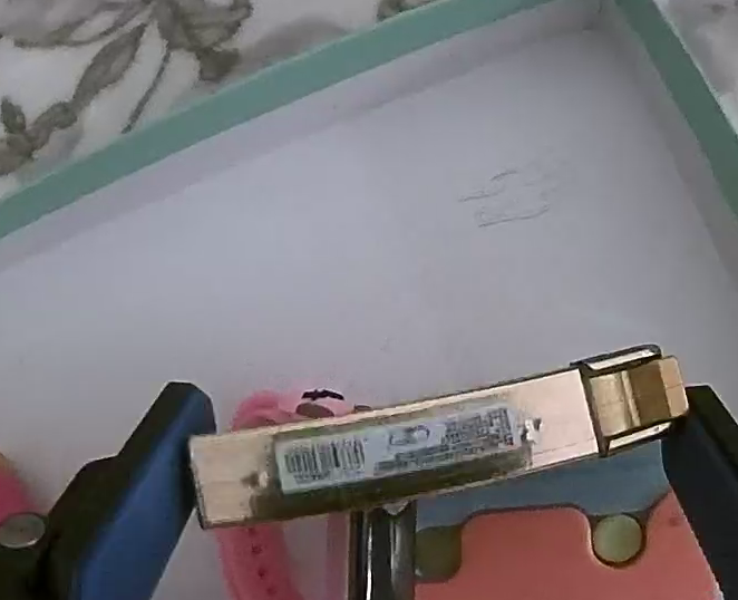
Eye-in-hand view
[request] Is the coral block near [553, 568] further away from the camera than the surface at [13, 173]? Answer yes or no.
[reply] no
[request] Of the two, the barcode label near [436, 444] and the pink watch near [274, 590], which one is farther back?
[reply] The pink watch, I'd say.
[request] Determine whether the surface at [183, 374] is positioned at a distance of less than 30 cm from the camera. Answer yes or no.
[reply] yes
